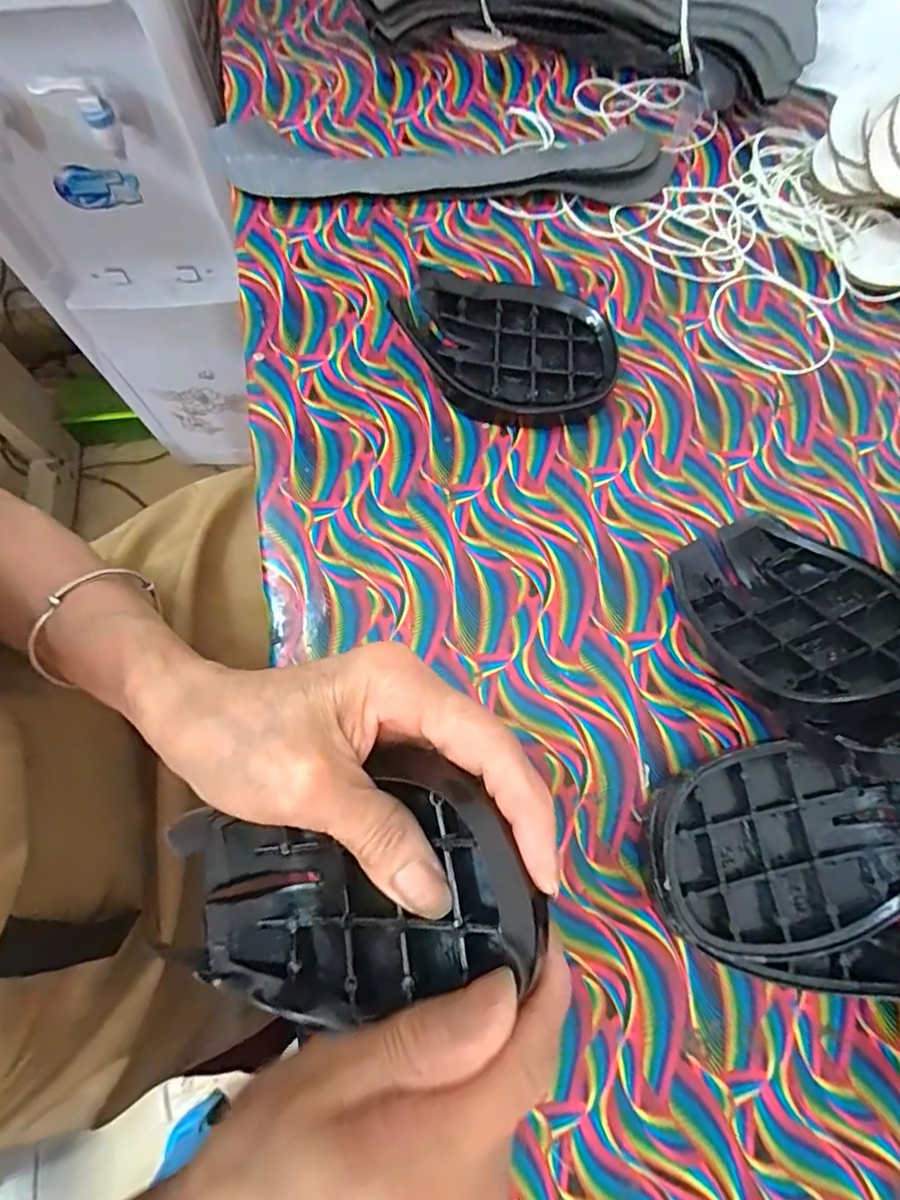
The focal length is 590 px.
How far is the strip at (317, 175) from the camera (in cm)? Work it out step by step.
Edge pixels: (220, 160), (673, 166)
Physical span ≈ 31.8 cm
Span in pixels = √((673 - 220)² + (166 - 160)²) = 453 px
Depth = focal length × physical span / span in pixels = 590 × 31.8 / 453 = 41.4 cm
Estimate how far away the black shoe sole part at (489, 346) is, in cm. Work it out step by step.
Edge pixels: (389, 310), (618, 350)
Physical span ≈ 14.1 cm
Span in pixels = √((618 - 389)² + (350 - 310)²) = 232 px
Depth = focal length × physical span / span in pixels = 590 × 14.1 / 232 = 35.9 cm
